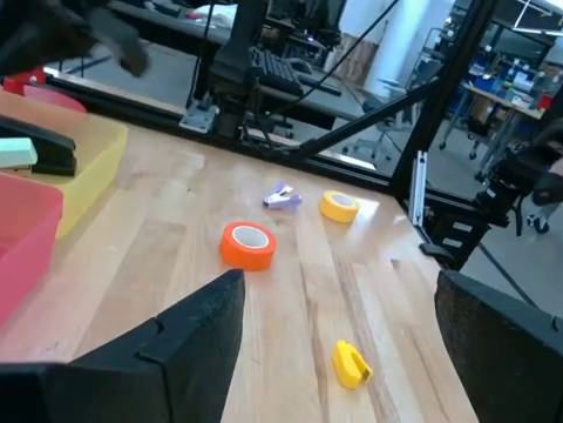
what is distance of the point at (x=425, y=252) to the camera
about 58.7 centimeters
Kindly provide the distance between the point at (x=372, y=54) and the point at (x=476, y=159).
about 187.4 centimeters
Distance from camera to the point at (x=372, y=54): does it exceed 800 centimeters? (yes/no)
no
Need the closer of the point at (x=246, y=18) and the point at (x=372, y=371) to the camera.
the point at (x=372, y=371)
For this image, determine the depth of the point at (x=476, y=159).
about 468.6 centimeters
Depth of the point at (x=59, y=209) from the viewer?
about 31.8 centimeters
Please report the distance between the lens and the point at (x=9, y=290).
about 27.4 centimeters
